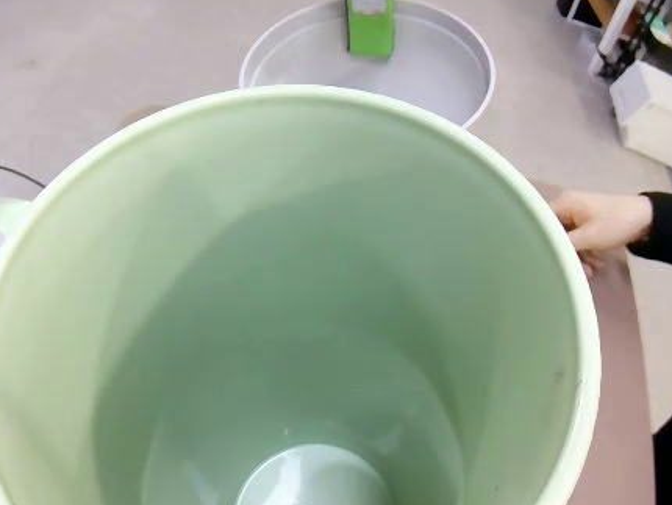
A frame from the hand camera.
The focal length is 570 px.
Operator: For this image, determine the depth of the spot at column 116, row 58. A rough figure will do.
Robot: approximately 82 in
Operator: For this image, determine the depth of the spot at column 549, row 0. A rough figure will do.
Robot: approximately 114 in
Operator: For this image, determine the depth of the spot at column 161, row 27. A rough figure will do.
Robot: approximately 88 in
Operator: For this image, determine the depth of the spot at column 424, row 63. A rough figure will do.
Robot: approximately 11 in
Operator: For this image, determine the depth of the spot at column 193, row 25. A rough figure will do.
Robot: approximately 89 in
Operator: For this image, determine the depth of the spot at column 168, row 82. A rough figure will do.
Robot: approximately 80 in
